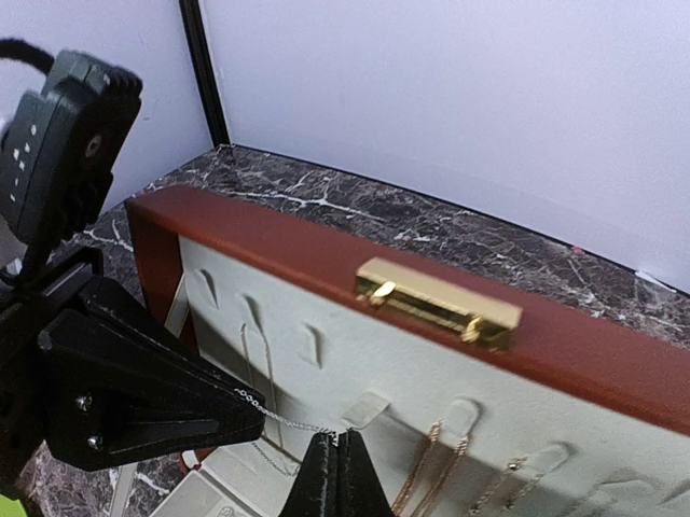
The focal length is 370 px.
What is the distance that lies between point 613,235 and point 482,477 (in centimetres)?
43.0

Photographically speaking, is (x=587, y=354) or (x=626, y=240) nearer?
(x=587, y=354)

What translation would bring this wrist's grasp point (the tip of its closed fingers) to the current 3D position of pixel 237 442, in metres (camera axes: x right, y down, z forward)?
(-0.036, 0.014, 0.026)

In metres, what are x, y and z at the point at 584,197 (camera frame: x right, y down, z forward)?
(0.309, -0.076, 0.381)

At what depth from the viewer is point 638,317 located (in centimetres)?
30.5

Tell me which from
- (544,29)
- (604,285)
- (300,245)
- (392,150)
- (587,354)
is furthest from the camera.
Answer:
(392,150)

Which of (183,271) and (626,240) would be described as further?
(626,240)

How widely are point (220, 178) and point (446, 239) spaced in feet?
1.328

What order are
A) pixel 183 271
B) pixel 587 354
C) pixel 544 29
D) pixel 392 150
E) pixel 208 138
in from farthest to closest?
pixel 208 138
pixel 392 150
pixel 544 29
pixel 183 271
pixel 587 354

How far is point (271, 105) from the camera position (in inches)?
25.18

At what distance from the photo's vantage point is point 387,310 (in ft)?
0.232

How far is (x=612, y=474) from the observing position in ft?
0.222

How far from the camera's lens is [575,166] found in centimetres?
37.1

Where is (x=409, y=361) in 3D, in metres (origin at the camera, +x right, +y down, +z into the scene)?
(0.020, 0.027, 0.095)

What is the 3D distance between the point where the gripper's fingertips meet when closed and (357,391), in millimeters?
22

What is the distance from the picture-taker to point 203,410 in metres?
0.110

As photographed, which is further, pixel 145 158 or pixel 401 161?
pixel 145 158

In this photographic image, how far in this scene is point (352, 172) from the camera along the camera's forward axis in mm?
615

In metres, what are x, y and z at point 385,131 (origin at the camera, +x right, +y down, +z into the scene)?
(0.075, -0.189, 0.524)

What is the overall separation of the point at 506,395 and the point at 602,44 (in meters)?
0.400

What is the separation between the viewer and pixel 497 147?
0.425 meters

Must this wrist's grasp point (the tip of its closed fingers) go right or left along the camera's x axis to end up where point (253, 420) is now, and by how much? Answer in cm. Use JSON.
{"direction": "left", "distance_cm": 2.8}

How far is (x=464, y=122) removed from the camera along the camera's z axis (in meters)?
0.437

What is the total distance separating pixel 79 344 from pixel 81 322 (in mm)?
10

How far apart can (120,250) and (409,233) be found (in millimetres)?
413

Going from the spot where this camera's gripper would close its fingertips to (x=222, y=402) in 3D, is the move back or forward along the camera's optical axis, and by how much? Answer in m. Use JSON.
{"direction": "forward", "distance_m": 0.019}
